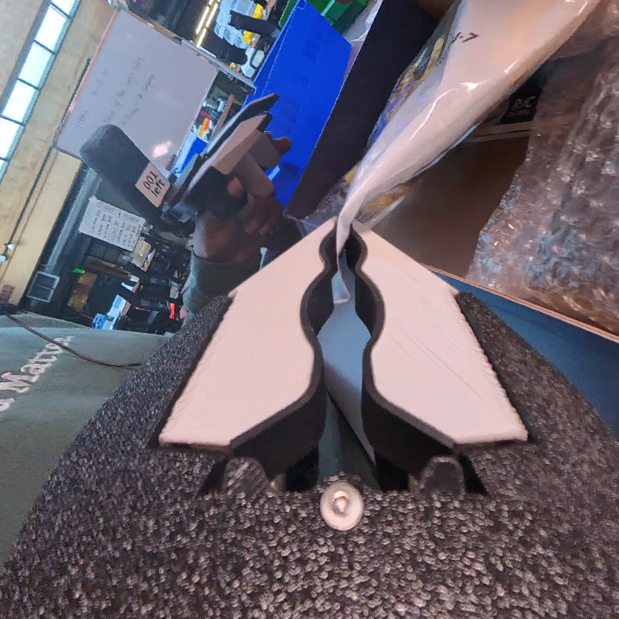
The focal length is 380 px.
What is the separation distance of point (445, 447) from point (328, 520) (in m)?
0.02

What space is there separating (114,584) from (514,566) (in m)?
0.05

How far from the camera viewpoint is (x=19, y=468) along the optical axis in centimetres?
17.4

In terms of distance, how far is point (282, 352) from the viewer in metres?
0.08

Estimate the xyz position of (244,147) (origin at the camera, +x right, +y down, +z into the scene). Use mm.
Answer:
(-52, -137, 308)

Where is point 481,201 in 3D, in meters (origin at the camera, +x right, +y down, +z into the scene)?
(0.096, -0.061, 0.197)

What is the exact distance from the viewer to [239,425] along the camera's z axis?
0.07 metres

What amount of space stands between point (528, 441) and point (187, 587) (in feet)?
0.17

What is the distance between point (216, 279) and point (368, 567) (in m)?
0.39

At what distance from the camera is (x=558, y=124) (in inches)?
5.44

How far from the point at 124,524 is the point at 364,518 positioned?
3.3 centimetres

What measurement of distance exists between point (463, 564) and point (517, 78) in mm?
123

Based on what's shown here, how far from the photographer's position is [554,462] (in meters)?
0.06

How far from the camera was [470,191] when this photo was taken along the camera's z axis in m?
0.21

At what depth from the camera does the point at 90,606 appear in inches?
1.99

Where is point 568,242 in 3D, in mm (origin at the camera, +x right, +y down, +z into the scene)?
(81, -21, 110)

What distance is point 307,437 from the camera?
0.08 m

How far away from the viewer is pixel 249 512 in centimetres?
5.6
